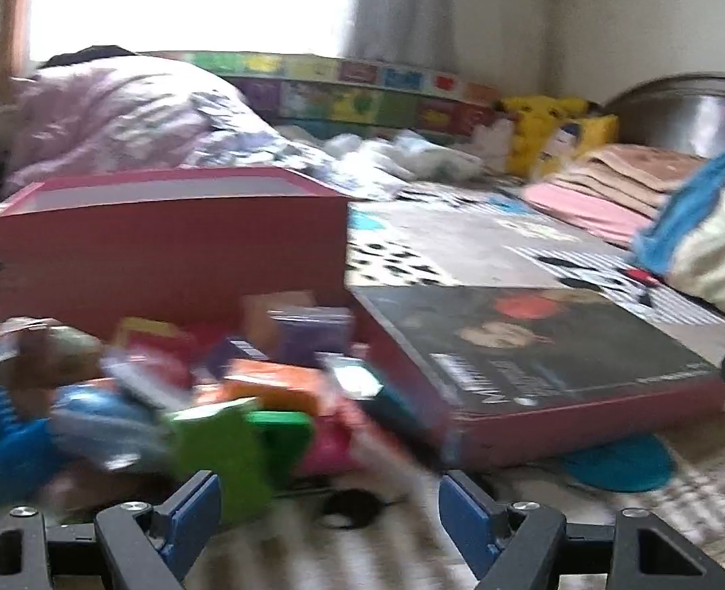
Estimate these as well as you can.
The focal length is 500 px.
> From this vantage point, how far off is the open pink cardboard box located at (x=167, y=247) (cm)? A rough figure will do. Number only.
33
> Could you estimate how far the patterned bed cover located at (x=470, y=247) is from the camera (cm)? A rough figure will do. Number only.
72
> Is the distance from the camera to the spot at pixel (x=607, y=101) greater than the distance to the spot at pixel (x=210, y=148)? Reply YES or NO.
YES
